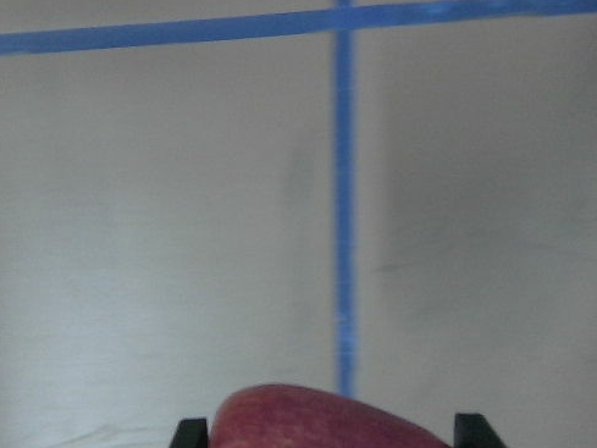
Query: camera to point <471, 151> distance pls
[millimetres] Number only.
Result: 272
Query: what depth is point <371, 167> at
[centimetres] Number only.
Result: 27.4
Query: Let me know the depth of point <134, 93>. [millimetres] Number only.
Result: 270
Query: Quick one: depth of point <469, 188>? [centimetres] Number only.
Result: 27.5
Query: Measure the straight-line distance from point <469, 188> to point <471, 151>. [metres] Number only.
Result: 0.017
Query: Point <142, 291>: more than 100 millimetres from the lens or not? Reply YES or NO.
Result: YES
